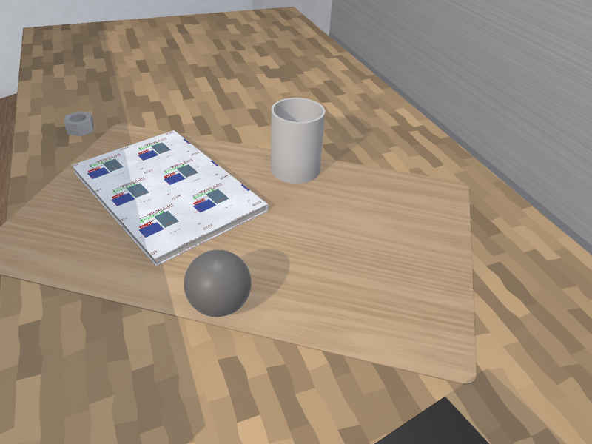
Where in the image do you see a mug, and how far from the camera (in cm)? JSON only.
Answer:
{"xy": [297, 139], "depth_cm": 63.0}

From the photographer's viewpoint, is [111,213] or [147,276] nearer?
[147,276]

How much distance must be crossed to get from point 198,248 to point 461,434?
34.8 centimetres

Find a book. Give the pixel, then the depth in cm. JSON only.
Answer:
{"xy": [168, 194], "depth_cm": 62.5}

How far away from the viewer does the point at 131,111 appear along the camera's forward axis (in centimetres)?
81.8

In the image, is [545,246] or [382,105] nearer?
[545,246]

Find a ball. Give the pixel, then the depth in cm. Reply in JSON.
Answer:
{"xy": [217, 283], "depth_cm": 45.1}

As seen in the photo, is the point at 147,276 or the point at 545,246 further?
the point at 545,246

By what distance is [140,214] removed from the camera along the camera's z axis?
59.3 cm

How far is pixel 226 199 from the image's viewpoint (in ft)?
2.043

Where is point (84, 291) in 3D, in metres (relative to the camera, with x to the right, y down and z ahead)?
(-0.224, 0.073, 0.512)

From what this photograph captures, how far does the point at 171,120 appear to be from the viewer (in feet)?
2.627

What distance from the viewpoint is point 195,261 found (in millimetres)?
469

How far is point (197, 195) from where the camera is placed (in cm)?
62.6

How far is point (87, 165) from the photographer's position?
2.192 ft

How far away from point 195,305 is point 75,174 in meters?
0.330

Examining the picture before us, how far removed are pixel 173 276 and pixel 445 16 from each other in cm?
72.7

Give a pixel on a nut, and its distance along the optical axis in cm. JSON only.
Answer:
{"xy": [79, 123], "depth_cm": 73.9}

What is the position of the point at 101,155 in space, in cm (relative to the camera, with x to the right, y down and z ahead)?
(-27.7, -9.5, 68.9)

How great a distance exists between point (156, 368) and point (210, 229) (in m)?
0.184

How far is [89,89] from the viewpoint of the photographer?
0.875 m
